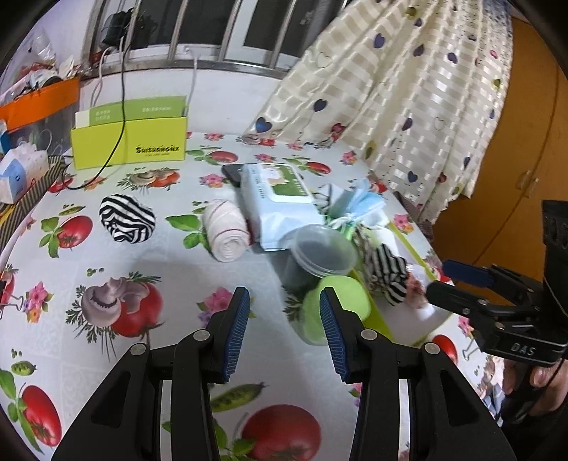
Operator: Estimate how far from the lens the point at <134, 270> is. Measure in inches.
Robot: 7.9 in
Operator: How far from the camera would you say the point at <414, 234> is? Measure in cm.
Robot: 39.3 cm
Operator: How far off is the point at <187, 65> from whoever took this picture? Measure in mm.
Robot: 390 mm
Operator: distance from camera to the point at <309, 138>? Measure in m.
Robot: 0.625 m
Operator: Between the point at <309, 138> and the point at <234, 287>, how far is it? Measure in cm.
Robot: 55.5 cm
